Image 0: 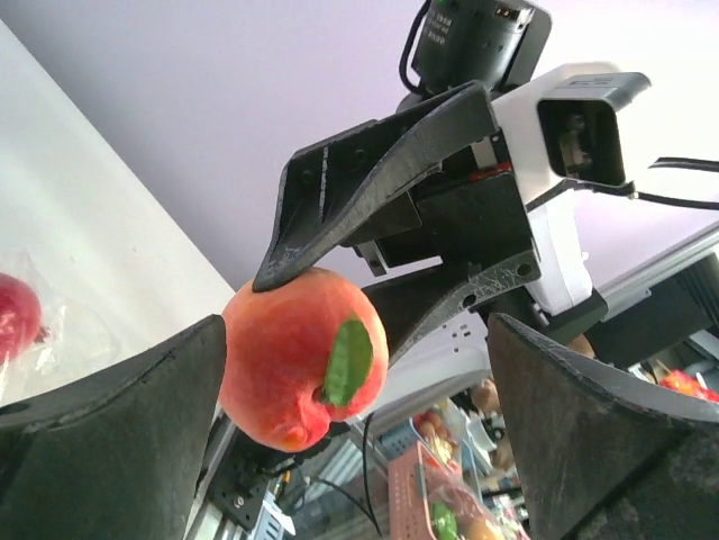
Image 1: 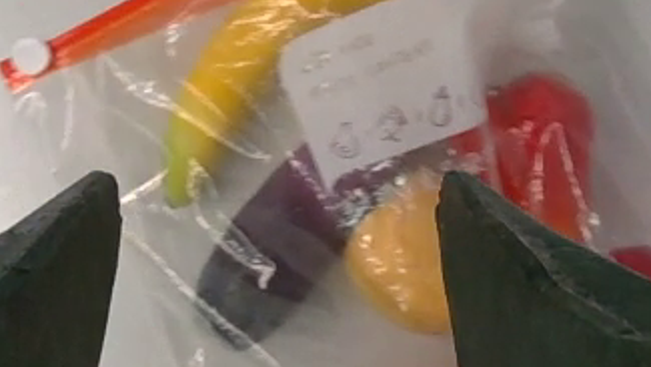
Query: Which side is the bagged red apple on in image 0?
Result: left
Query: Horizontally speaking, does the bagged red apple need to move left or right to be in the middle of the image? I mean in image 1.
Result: left
